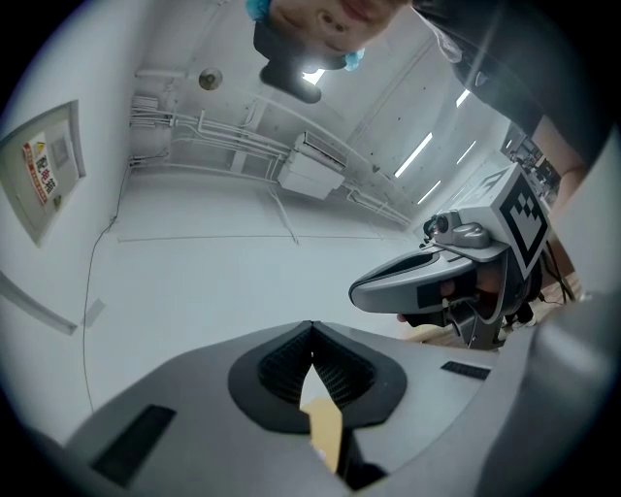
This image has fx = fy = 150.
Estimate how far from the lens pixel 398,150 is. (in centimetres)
about 272 centimeters

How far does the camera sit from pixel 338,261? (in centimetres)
about 184 centimeters

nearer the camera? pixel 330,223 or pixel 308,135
pixel 308,135

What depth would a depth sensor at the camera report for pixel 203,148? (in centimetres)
about 128 centimeters

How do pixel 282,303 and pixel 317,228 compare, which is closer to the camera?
pixel 282,303

